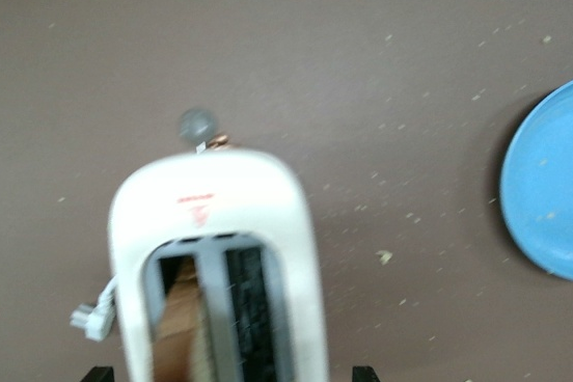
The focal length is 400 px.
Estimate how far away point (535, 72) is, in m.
0.38
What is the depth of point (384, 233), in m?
0.40
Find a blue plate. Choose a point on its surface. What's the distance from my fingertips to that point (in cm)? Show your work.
Where the fingertips would meet: pixel (234, 374), depth ≈ 16.4 cm
Blue plate: pixel (545, 166), depth ≈ 38.5 cm
Ahead = object depth - fingertip depth = 38.5 - 16.4 = 22.1 cm
Right of the fingertips ≈ 28.6 cm
Down from the fingertips ≈ -11.6 cm
Straight-line distance = √(ahead² + right² + down²) = √(22.1² + 28.6² + (-11.6)²) = 38.0 cm
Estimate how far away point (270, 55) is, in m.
0.38
